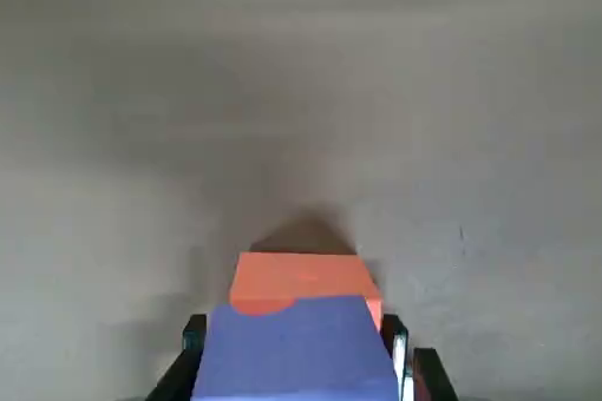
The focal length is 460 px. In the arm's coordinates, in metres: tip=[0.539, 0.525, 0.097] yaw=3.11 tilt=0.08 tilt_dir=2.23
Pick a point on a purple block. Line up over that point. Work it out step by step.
Purple block: pixel (295, 392)
Spot straight below the gripper: (312, 360)
Offset right in the image ≈ -0.003 m
Offset up in the image ≈ 0.013 m (measured parallel to the ground, though from here the point appears below the landing spot)
Image right, in the arm's axes = (cos(yaw), sin(yaw)) = (cos(3.11), sin(3.11)) = (-1.000, 0.032)
Image up, in the arm's axes = (-sin(yaw), cos(yaw)) = (-0.032, -1.000)
Move = offset right · image right + offset up · image up = -0.003 · (-1.000, 0.032) + 0.013 · (-0.032, -1.000) = (0.003, -0.013) m
New position = tip + move = (0.539, 0.525) + (0.003, -0.013) = (0.542, 0.512) m
Distance to move = √(0.003² + (-0.013)²) = 0.013 m
Lined up before the move (within 0.02 m)? 0.013 < 0.02, so yes
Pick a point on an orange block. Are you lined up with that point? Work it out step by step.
Orange block: pixel (269, 280)
Spot straight below the gripper: (312, 360)
Offset right in the image ≈ -0.018 m
Offset up in the image ≈ 0.016 m
Image right, in the arm's axes = (cos(yaw), sin(yaw)) = (cos(3.11), sin(3.11)) = (-1.000, 0.032)
Image up, in the arm's axes = (-sin(yaw), cos(yaw)) = (-0.032, -1.000)
Move = offset right · image right + offset up · image up = -0.018 · (-1.000, 0.032) + 0.016 · (-0.032, -1.000) = (0.017, -0.017) m
New position = tip + move = (0.539, 0.525) + (0.017, -0.017) = (0.556, 0.508) m
Distance to move = √(0.017² + (-0.017)²) = 0.024 m
Lined up (within 0.02 m)? 0.024 ≥ 0.02, so no
